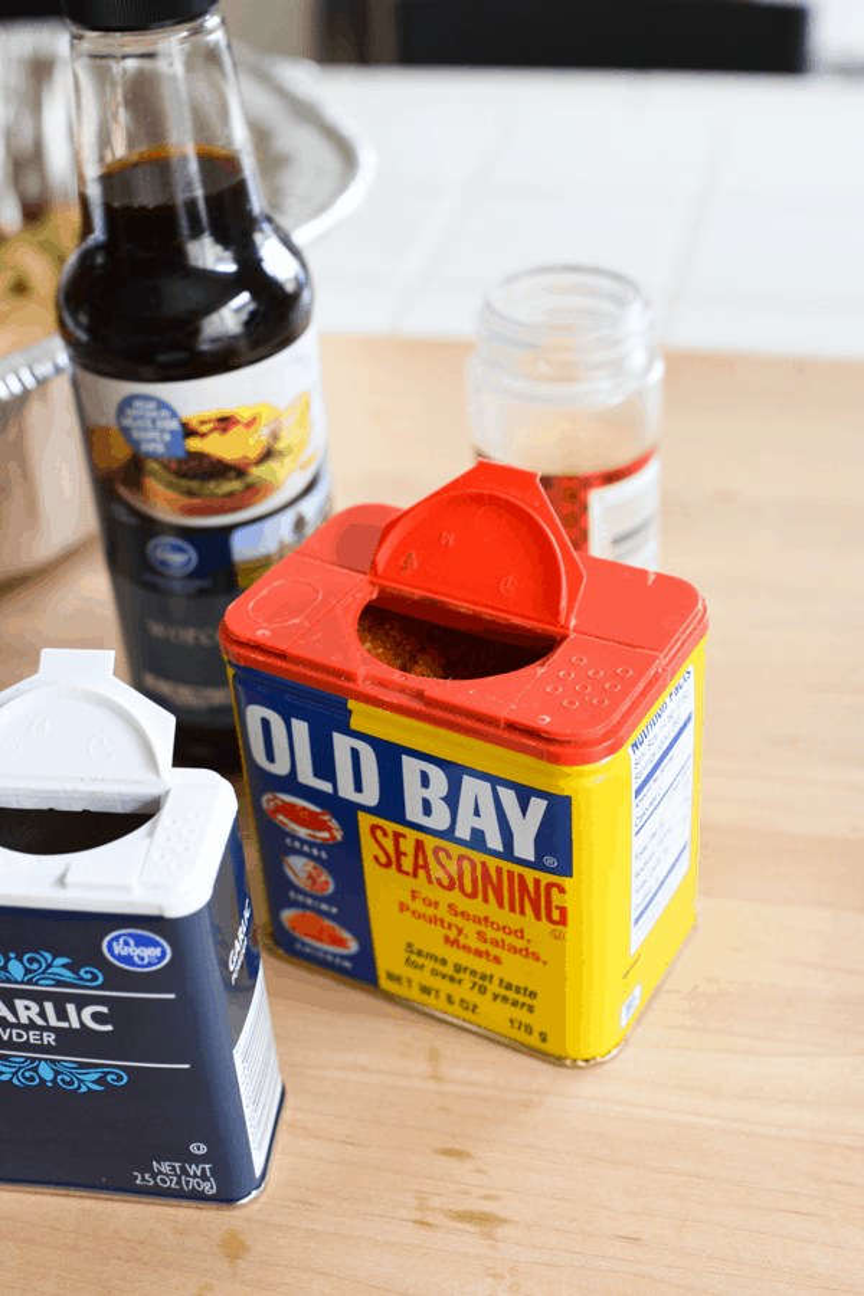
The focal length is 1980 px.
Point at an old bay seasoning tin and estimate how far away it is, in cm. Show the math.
Position in the image: (477, 761)
Edge pixels: (382, 506), (581, 1063)
Span in pixels = sqrt((581 - 382)^2 + (1063 - 506)^2) = 591 px
Actual span: about 12.3 cm
Depth = focal length * actual span / span in pixels = 1980 * 12.3 / 591 = 41.2 cm
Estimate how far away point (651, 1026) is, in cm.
44.3
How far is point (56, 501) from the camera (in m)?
0.568
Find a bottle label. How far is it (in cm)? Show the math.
Position in the image: (202, 507)
Edge pixels: (159, 703), (239, 369)
Span in pixels = sqrt((239 - 159)^2 + (703 - 369)^2) = 343 px
Actual span: about 8.1 cm
Depth = focal length * actual span / span in pixels = 1980 * 8.1 / 343 = 46.8 cm
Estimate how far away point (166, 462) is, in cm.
45.2
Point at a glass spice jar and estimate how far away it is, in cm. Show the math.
Position in the image: (575, 401)
Edge pixels: (534, 271), (627, 562)
Span in pixels = sqrt((627 - 534)^2 + (562 - 271)^2) = 305 px
Actual span: about 8.4 cm
Depth = focal length * actual span / span in pixels = 1980 * 8.4 / 305 = 54.5 cm
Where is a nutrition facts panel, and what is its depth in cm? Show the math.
Position in the image: (661, 805)
Edge pixels: (632, 952), (690, 667)
Span in pixels = sqrt((690 - 632)^2 + (952 - 667)^2) = 291 px
Actual span: about 6.1 cm
Depth = focal length * actual span / span in pixels = 1980 * 6.1 / 291 = 41.5 cm
